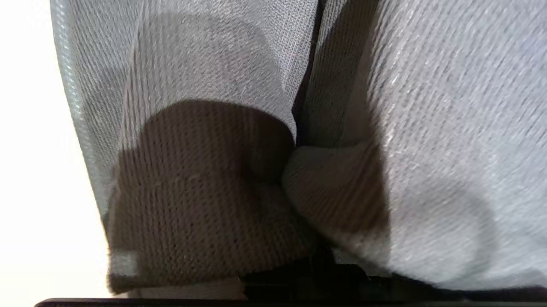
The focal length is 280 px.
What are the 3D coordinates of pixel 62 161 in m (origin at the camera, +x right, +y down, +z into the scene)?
(-0.083, 0.003, 0.106)

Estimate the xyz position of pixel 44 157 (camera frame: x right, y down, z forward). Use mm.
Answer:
(-89, 2, 105)

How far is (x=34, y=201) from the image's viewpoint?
107mm

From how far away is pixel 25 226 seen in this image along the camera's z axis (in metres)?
0.107

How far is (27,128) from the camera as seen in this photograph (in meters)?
0.103

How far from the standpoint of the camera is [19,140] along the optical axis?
0.103 m

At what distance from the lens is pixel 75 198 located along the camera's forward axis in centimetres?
10.9

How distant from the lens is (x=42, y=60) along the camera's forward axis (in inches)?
3.97

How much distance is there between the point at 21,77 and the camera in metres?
0.101

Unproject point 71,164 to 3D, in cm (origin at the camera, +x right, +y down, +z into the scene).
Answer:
(-8.0, 0.4, 10.7)

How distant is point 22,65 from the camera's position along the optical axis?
0.329 ft

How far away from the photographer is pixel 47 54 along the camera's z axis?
0.101 meters
